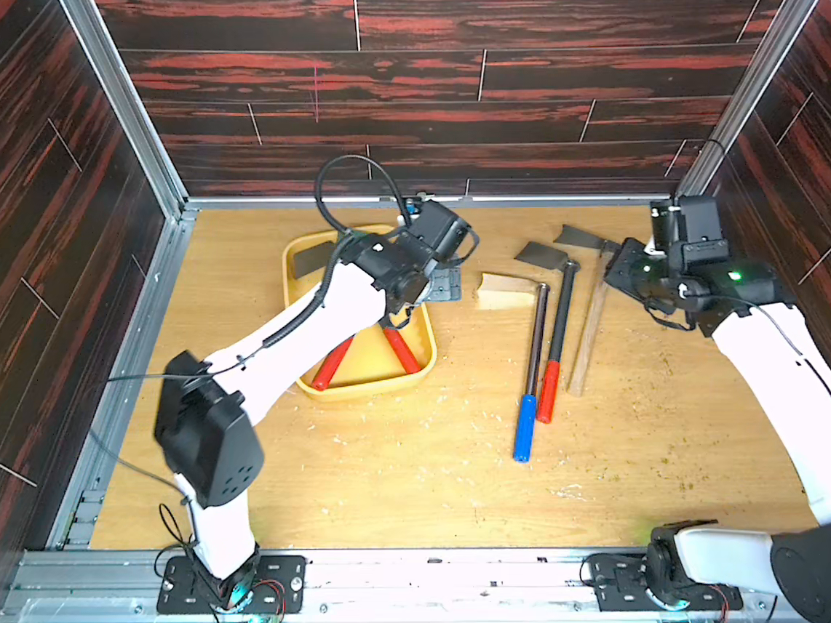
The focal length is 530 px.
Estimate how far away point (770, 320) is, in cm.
48.8
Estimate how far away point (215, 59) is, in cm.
97.6
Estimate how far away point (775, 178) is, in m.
0.96
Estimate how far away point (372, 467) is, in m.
0.86
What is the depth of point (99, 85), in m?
0.98
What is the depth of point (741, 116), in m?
1.05
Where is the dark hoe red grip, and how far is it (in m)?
(546, 254), 1.102 m
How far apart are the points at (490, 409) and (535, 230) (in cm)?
42.8
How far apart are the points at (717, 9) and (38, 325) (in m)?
1.22
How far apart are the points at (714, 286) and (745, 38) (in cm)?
68.1
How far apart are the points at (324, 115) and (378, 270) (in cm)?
60.4
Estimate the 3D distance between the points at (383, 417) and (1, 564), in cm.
57.1
